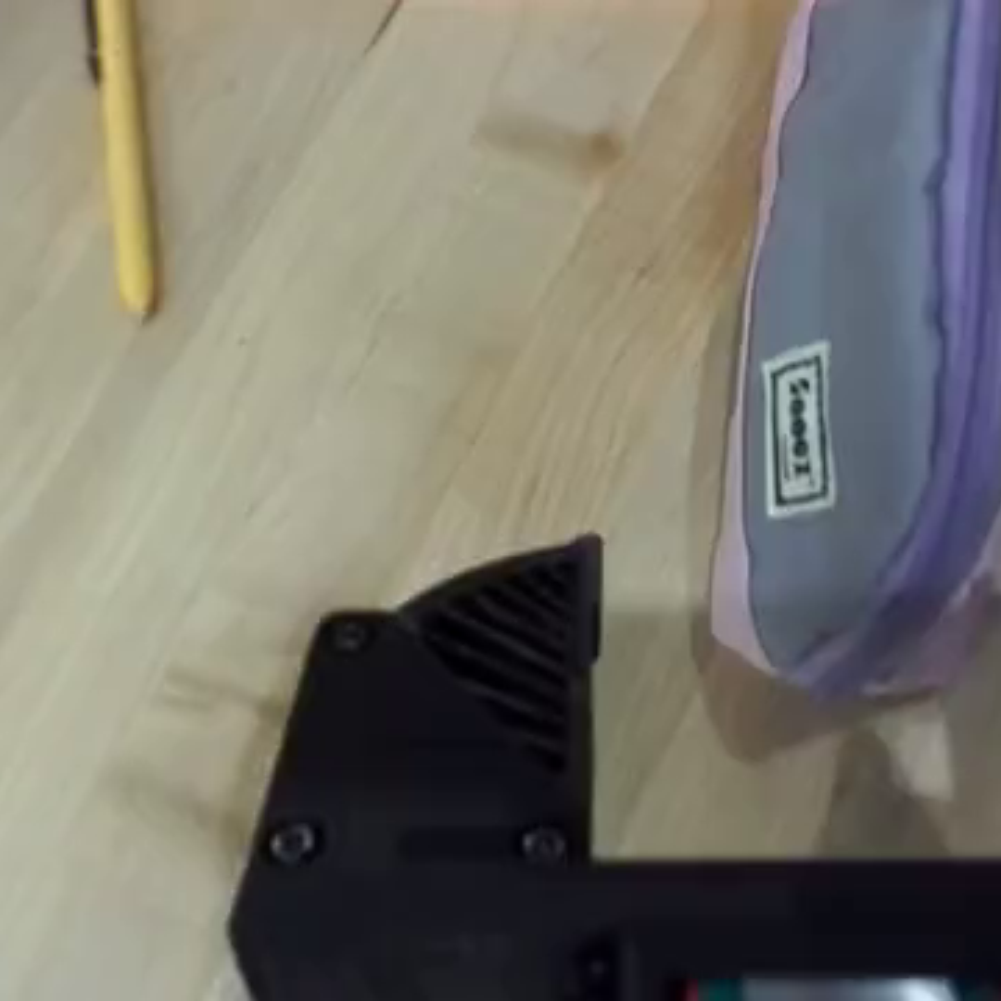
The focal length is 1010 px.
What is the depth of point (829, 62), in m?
0.263
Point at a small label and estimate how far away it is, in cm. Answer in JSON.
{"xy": [796, 373], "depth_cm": 24.0}
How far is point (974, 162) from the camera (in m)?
0.214
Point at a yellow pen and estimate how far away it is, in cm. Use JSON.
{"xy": [143, 279], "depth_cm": 31.1}
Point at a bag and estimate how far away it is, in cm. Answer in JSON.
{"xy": [927, 120], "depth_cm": 22.1}
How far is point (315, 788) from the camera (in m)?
0.134
